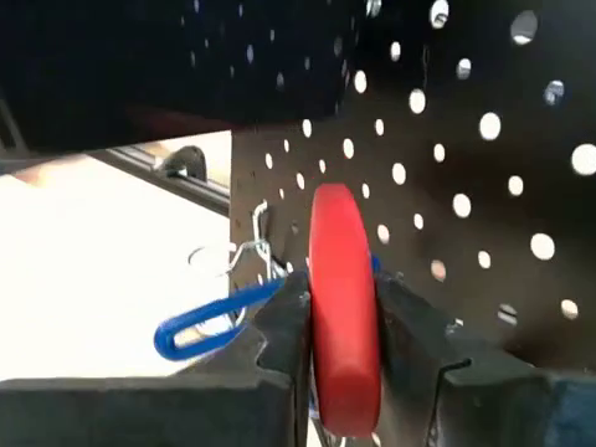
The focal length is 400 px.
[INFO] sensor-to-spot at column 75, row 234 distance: 0.41 m
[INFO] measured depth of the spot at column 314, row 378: 0.08 m
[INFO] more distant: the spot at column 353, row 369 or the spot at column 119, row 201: the spot at column 119, row 201
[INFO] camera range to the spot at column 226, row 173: 0.54 m
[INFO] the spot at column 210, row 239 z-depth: 0.42 m
